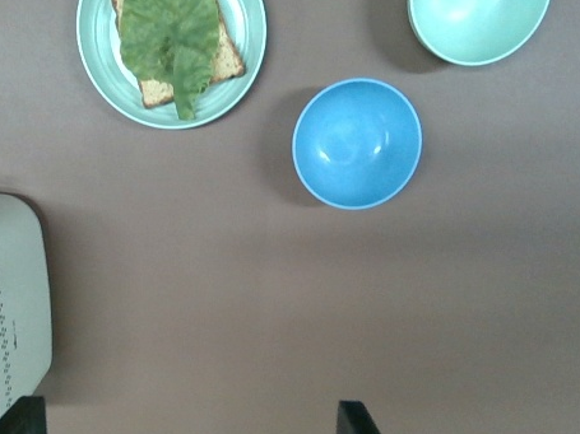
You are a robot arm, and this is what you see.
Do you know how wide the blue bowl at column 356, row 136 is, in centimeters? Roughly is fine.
Best guess: 13 centimeters.
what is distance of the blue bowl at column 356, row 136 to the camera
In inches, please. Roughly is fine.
22 inches from the camera.
